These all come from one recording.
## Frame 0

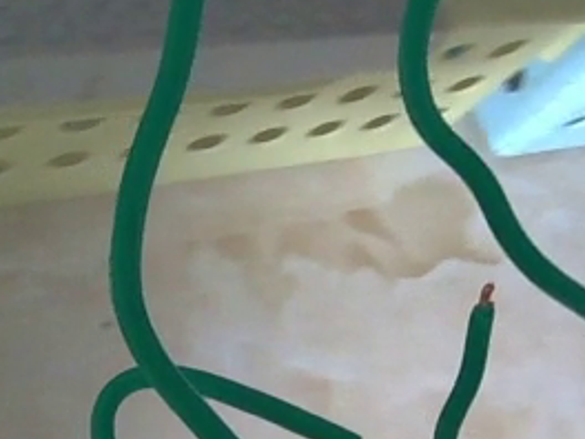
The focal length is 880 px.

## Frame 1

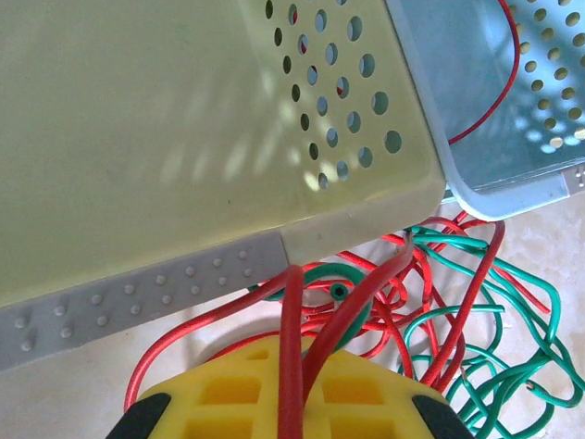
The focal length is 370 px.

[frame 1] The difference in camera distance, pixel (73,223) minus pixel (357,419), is 8 centimetres.
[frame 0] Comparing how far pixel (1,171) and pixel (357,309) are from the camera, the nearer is pixel (1,171).
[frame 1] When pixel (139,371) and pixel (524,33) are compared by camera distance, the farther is pixel (524,33).
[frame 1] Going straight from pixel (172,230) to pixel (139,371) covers 6 centimetres.
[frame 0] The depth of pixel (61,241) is 19 centimetres.
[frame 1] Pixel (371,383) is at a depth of 7 centimetres.
